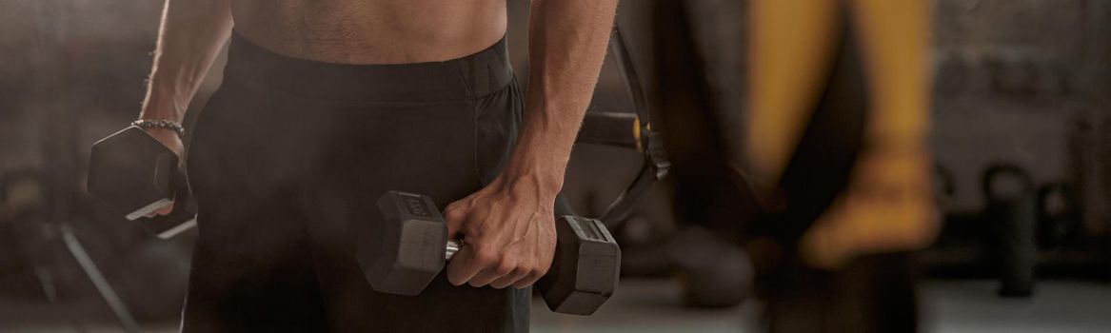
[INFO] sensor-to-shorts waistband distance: 2.19 m
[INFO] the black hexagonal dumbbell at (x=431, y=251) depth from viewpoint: 1.91 m
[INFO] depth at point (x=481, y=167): 2.16 m
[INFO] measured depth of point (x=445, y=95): 2.18 m
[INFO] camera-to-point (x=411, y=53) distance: 2.19 m
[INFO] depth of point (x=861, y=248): 2.16 m
